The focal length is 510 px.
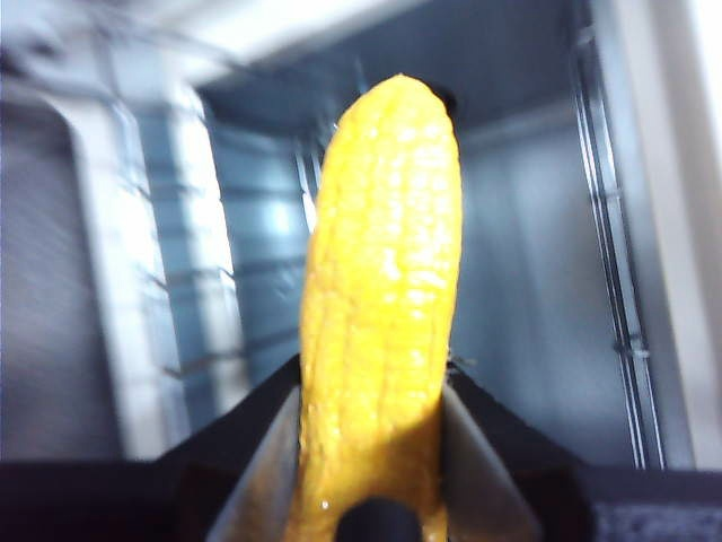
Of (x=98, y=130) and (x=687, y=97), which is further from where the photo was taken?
(x=98, y=130)

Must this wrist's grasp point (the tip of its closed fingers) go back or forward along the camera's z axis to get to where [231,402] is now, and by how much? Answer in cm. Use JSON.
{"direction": "forward", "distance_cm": 5.9}

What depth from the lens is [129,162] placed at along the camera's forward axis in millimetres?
169

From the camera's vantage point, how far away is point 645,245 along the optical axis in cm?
12.8

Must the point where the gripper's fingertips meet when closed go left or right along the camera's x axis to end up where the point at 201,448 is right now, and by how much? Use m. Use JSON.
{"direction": "left", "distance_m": 0.028}

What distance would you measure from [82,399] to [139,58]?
119 mm

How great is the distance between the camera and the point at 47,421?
166 millimetres

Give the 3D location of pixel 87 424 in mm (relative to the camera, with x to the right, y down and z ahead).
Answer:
(-98, 54, 177)

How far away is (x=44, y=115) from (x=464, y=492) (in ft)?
0.603

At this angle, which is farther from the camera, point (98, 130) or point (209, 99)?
point (209, 99)

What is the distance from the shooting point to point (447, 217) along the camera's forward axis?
10.3 centimetres

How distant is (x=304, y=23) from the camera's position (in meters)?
0.158

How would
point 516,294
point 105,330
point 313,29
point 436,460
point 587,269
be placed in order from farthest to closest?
point 516,294, point 587,269, point 105,330, point 313,29, point 436,460

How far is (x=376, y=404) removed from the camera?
3.96 inches

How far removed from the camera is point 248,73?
0.585 feet

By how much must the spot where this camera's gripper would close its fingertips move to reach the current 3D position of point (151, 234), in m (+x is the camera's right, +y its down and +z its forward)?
(-0.075, -0.038, 0.041)

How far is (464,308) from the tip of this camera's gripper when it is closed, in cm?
19.9

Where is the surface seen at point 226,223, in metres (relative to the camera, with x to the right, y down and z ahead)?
(-0.056, -0.018, 0.200)

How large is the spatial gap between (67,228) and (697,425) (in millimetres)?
200

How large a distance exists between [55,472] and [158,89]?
154 mm

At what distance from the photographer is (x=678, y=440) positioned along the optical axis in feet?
0.423

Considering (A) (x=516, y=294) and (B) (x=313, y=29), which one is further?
(A) (x=516, y=294)

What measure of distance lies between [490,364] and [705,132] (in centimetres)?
22.6

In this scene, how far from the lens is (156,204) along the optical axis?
7.00 inches

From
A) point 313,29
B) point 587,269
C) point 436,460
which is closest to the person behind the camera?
point 436,460

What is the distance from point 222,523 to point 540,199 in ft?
0.847

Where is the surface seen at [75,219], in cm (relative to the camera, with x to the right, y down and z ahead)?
(-10.6, -1.8, 18.4)
